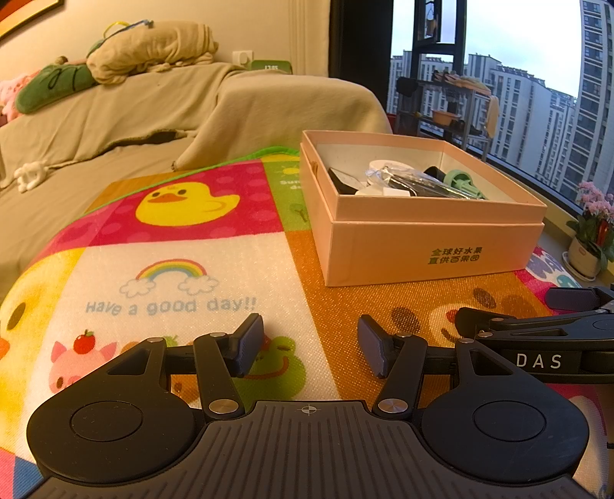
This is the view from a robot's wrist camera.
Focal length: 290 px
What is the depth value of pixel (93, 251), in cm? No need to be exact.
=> 21cm
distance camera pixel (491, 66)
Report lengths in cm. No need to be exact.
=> 173cm
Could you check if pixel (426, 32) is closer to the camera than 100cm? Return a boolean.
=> False
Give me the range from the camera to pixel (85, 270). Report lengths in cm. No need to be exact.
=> 19cm
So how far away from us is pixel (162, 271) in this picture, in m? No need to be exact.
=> 0.20m
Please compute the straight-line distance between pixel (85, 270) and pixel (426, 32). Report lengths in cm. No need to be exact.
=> 322cm
